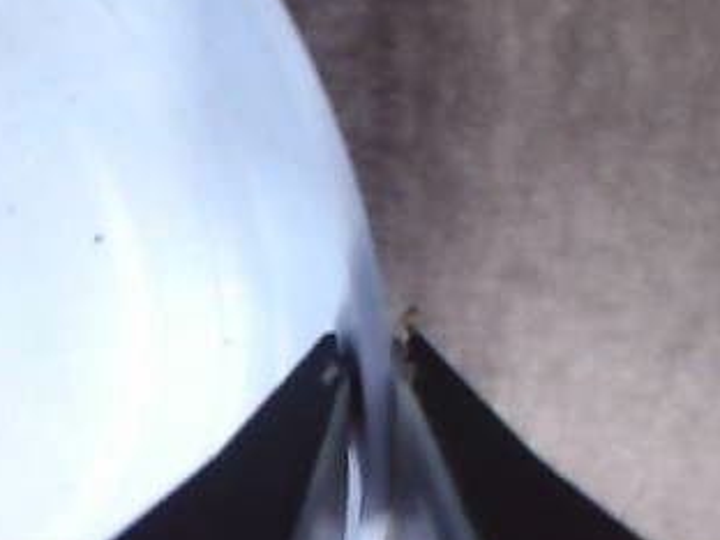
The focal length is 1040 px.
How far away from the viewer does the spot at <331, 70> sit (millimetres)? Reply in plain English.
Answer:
The distance between the lens and the spot at <331, 70> is 130mm.
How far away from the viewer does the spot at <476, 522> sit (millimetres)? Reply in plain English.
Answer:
The distance between the lens and the spot at <476, 522> is 88mm.
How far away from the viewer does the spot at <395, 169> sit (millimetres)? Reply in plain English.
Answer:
The distance between the lens and the spot at <395, 169> is 133mm.
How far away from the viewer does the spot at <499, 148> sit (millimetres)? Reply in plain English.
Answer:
The distance between the lens and the spot at <499, 148> is 129mm.
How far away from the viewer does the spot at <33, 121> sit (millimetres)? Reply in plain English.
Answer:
The distance between the lens and the spot at <33, 121> is 141mm.
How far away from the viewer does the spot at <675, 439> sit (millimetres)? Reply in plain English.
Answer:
The distance between the lens and the spot at <675, 439> is 139mm.
